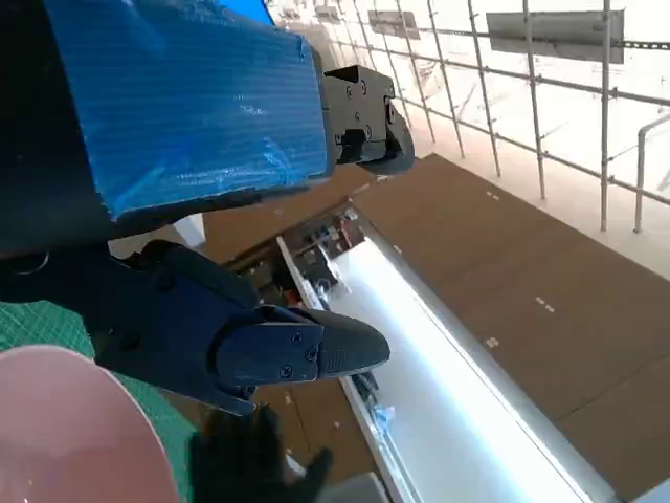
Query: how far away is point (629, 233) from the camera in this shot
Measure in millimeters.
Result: 2625 millimeters
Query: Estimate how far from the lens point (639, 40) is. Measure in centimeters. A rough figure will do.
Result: 225 centimeters
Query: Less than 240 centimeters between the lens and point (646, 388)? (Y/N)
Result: Y
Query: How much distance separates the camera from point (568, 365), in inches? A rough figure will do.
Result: 70 inches
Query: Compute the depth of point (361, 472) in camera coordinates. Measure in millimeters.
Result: 1749 millimeters
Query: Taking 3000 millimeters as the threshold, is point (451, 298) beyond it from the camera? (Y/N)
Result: N
